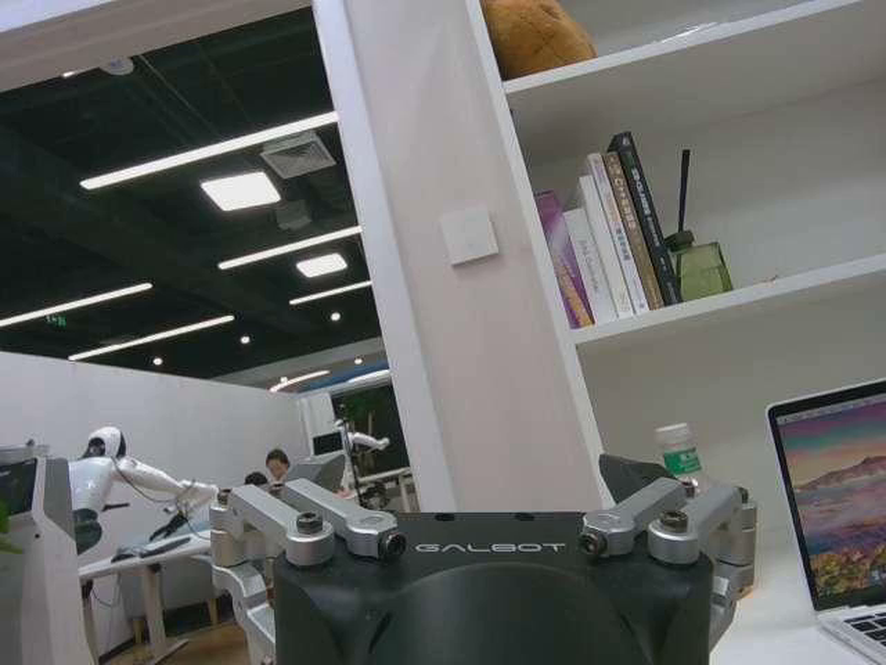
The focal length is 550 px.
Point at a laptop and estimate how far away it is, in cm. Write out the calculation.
Position in the image: (838, 500)
Edges: (826, 394), (826, 628)
Size in the image = 628 - 394 = 234 px
Physical size: about 21.7 cm
Distance from the camera = focal length * physical size / size in the image = 550 * 21.7 / 234 = 51.0 cm
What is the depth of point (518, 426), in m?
0.89
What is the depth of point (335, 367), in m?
6.51
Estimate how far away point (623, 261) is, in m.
0.72
